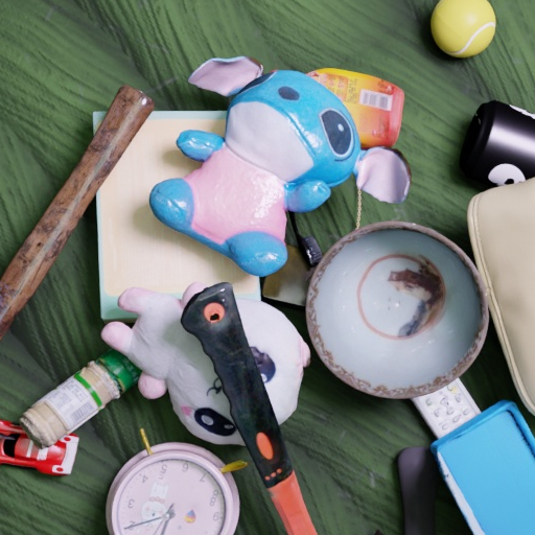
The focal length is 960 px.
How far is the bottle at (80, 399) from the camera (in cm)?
83.8
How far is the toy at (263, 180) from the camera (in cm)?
84.7
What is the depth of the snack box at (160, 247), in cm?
88.8
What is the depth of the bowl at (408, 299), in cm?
87.7
